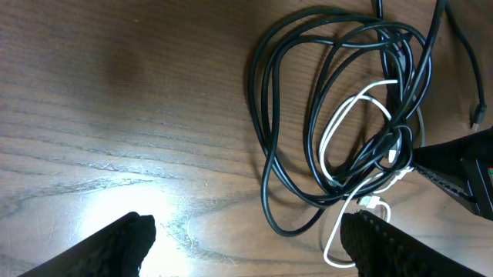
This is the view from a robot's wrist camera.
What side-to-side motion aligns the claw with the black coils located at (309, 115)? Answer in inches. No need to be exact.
2 inches right.
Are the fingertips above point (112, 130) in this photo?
No.
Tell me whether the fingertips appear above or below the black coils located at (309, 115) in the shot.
Below.
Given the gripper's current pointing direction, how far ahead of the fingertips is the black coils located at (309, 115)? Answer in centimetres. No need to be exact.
12 centimetres.
